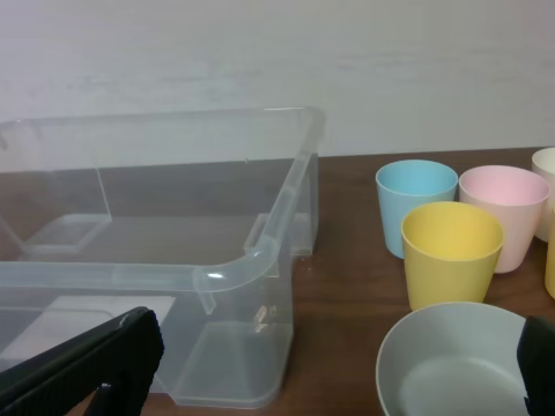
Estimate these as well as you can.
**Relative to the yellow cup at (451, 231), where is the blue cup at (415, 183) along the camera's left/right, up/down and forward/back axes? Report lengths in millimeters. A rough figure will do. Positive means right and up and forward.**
[-15, +45, +70]

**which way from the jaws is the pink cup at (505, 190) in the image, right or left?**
right

